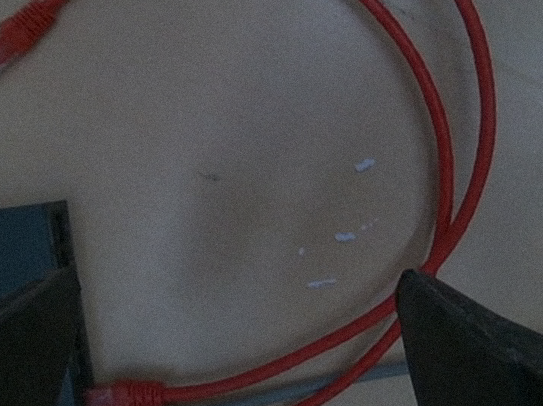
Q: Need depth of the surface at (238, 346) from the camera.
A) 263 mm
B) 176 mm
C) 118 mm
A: A
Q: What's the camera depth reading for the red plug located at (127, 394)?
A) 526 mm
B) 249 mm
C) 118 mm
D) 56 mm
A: B
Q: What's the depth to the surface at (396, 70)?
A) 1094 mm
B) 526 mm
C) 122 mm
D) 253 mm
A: D
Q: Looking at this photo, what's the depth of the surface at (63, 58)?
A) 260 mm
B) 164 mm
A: A
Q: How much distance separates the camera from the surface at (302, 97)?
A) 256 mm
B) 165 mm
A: A
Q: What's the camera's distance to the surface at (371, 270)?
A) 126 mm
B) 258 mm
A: B
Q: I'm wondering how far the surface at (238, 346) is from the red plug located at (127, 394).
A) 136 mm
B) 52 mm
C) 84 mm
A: B
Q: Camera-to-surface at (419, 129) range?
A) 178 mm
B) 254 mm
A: B
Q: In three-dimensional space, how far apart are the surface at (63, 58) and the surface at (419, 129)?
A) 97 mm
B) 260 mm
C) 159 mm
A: C
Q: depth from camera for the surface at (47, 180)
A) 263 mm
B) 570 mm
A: A
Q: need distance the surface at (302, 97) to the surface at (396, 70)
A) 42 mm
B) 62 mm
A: A
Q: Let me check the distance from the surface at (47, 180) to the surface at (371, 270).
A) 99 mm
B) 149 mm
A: B
